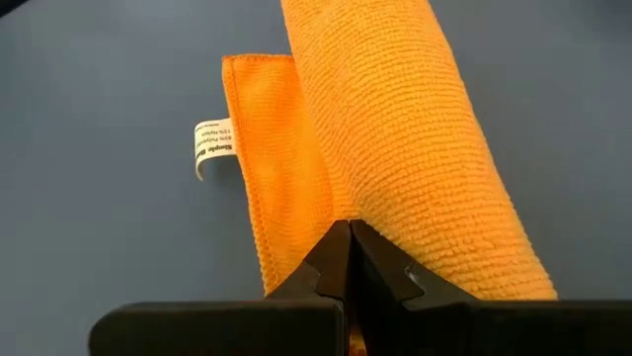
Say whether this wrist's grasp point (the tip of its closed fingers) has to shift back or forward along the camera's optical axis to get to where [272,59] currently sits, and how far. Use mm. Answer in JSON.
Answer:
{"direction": "forward", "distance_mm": 35}

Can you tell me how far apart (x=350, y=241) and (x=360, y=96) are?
0.05 metres

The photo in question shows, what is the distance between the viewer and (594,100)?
0.13 metres

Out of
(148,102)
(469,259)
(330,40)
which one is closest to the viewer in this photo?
(469,259)

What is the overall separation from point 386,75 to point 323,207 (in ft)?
0.17

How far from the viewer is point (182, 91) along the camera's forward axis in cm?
15.8

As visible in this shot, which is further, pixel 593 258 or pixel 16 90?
pixel 16 90

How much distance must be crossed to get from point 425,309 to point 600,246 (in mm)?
103

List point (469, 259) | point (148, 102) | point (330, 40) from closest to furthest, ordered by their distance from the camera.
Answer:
point (469, 259) → point (330, 40) → point (148, 102)

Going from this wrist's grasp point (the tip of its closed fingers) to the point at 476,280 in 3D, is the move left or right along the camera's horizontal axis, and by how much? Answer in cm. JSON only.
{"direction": "right", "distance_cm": 3.3}

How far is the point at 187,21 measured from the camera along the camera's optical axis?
0.18 m

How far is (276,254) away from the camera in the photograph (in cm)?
11.3

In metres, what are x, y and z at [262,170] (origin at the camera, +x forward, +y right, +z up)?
(0.125, -0.022, 0.004)

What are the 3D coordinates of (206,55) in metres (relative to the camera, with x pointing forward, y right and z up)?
(0.166, -0.058, 0.066)

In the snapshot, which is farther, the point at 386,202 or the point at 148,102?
the point at 148,102

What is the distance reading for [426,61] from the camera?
10.9 cm

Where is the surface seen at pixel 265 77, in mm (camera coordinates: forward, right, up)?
(141, -24, 46)

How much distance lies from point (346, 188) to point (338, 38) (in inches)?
2.16

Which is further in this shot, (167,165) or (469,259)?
(167,165)

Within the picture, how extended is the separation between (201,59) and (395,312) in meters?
0.16

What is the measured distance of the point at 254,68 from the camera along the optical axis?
141mm

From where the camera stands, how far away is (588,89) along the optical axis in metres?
0.13

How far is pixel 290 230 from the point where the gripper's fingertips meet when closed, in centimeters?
2.2

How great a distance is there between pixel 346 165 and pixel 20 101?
18.9 centimetres

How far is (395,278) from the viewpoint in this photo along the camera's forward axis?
6.6cm

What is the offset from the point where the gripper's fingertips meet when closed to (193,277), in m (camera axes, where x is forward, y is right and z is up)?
(0.011, -0.058, -0.017)

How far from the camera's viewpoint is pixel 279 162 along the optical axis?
0.13 meters
